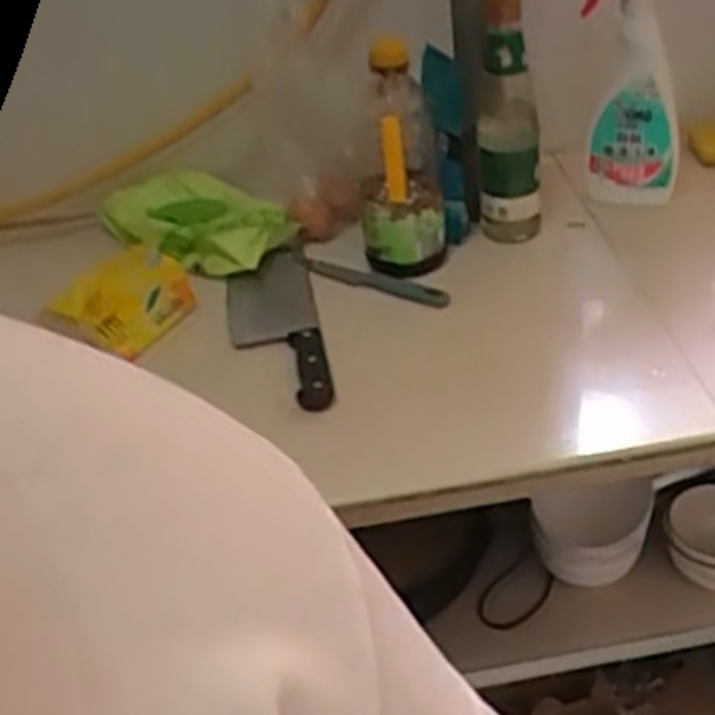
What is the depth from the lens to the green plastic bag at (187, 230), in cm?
107.8
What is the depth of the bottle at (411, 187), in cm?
98.1
